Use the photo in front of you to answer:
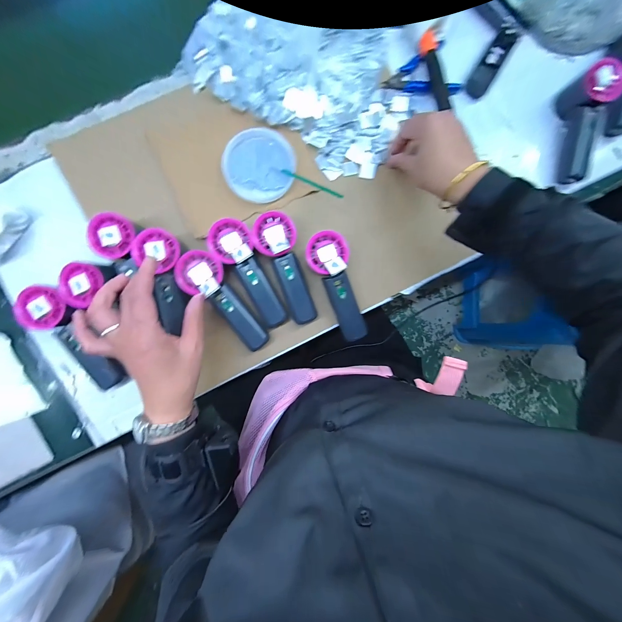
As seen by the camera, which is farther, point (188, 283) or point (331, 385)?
point (331, 385)

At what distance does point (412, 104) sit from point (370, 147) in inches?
4.19

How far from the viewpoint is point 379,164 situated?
0.40m

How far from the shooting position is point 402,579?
0.450 feet

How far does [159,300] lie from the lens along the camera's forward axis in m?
0.35

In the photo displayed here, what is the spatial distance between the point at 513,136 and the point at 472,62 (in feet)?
0.43

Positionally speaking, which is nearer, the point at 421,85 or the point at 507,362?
the point at 421,85

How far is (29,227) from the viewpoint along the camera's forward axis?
37.8cm

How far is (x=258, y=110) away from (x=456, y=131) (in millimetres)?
267

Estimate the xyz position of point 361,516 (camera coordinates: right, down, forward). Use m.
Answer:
(0.034, 0.137, 0.174)

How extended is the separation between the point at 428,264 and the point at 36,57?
760 mm

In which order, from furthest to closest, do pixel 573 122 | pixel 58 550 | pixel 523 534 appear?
pixel 573 122 → pixel 58 550 → pixel 523 534

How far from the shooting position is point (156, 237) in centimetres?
34.1

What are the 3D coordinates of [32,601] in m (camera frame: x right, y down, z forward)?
(-0.355, 0.369, 0.333)

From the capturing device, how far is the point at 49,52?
1.421ft

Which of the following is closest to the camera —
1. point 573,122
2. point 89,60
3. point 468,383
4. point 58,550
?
point 58,550

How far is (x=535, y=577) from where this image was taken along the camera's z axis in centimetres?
12.7

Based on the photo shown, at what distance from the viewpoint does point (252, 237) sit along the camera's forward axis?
34.4cm

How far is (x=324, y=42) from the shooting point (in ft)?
1.16

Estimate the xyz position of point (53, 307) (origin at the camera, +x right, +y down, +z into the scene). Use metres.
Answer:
(-0.325, -0.004, 0.330)

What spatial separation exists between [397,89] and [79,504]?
97.3cm

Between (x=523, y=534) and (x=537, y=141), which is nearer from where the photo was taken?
(x=523, y=534)

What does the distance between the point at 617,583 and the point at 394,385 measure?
239mm
